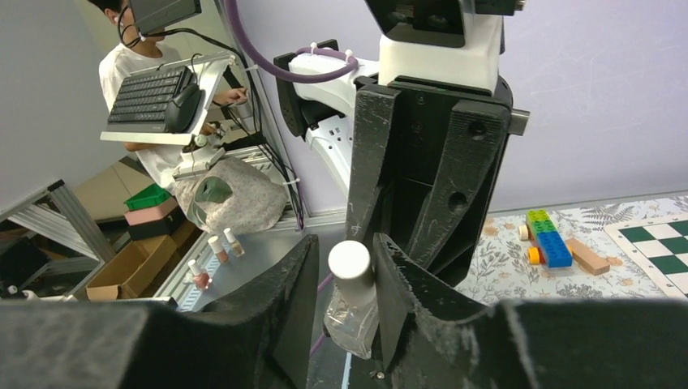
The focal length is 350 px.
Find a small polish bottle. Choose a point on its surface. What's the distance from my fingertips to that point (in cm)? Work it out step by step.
Where the fingertips would meet: pixel (345, 241), depth ≈ 14.9 cm
Small polish bottle: pixel (235, 243), depth ≈ 78.6 cm
Forward = object depth - fingertip depth = 78.6 - 14.9 = 63.7 cm
Right of the fingertips ≈ -25.0 cm
Down from the fingertips ≈ 8.3 cm
Distance = √(forward² + right² + down²) = √(63.7² + (-25.0)² + 8.3²) = 68.9 cm
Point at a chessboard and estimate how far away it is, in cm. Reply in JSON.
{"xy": [651, 239], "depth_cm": 56.2}
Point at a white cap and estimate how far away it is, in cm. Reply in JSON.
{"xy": [196, 271], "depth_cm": 71.9}
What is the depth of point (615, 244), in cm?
57.2
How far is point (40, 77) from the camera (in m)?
1.865
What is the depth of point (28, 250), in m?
2.191
